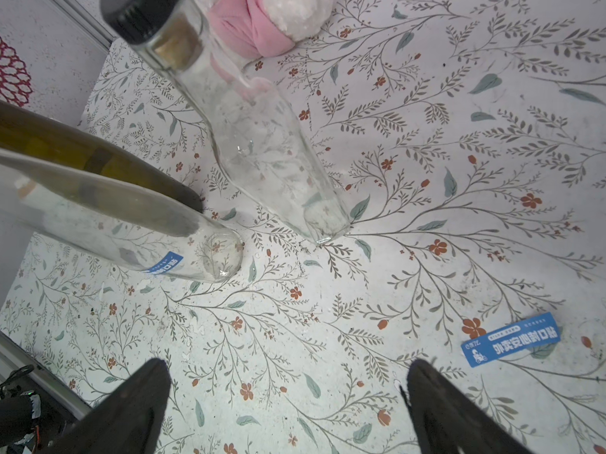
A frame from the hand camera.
**Question:** What's the range from the camera to the labelled bottle seen at column 12, row 133?
**Answer:** 222 millimeters

**Question:** From fingertips to the blue label seen at column 535, row 332, what's the distance?
**Answer:** 250 millimeters

**Question:** how much left or right till im lined up with the labelled bottle seen at column 12, row 133
**Answer:** 237 millimeters left

